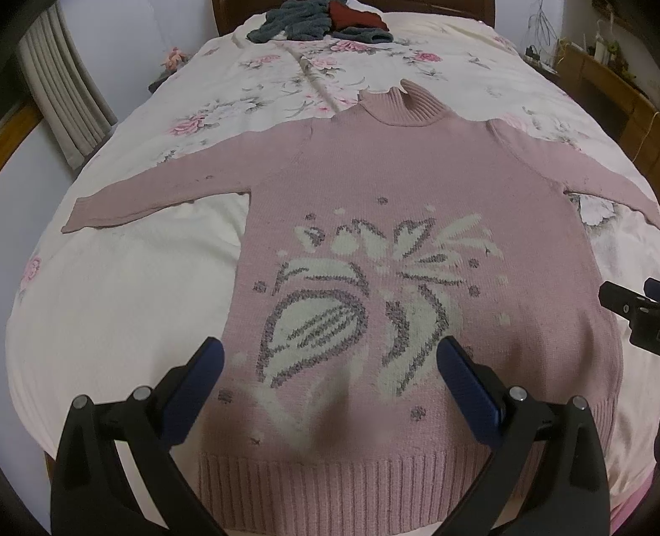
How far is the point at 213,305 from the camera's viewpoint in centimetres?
22.6

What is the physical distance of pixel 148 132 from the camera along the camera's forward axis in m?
0.480

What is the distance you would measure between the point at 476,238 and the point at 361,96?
1.247 ft

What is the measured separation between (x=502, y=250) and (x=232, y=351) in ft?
0.906

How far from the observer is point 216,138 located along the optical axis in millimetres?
402

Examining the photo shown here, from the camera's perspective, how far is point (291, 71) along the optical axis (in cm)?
54.8

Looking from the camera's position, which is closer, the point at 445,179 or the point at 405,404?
the point at 405,404

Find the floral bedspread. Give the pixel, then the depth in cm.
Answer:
[118, 308], 23.0 cm

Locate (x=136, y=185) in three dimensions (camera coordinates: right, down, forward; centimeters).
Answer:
(-34.5, -14.8, 35.0)

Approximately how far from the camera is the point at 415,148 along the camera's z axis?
335 mm

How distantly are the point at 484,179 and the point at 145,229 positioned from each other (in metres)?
0.468

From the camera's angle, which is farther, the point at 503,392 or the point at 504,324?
the point at 504,324

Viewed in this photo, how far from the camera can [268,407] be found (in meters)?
0.173

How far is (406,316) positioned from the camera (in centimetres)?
20.3

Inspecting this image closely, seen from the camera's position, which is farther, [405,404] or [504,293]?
[504,293]

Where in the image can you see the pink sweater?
(414, 244)

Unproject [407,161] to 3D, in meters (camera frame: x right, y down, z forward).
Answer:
(0.105, -0.145, 0.320)

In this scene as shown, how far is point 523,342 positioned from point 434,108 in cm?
39.4

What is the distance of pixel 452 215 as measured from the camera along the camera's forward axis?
0.260 m
